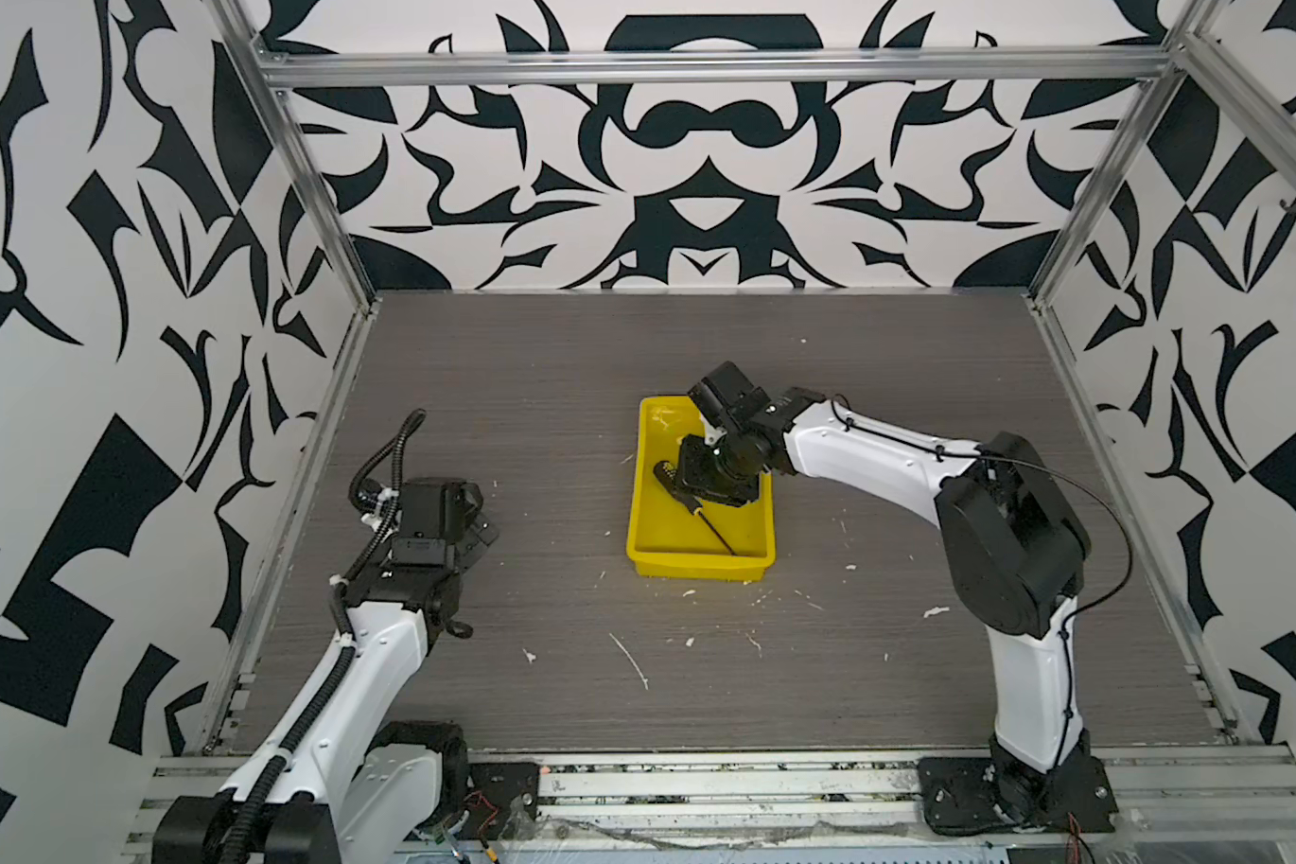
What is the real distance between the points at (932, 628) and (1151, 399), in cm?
46.4
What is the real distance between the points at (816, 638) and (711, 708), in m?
0.151
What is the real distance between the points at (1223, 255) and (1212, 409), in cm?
18.9
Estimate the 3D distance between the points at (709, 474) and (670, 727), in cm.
28.4
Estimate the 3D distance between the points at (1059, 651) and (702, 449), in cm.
41.8
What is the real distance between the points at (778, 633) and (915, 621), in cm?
17.0
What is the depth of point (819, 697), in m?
0.823
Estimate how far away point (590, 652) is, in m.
0.858
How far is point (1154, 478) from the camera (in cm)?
100.0
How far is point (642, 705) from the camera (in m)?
0.823
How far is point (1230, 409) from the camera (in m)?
0.876
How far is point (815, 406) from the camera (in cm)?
69.5
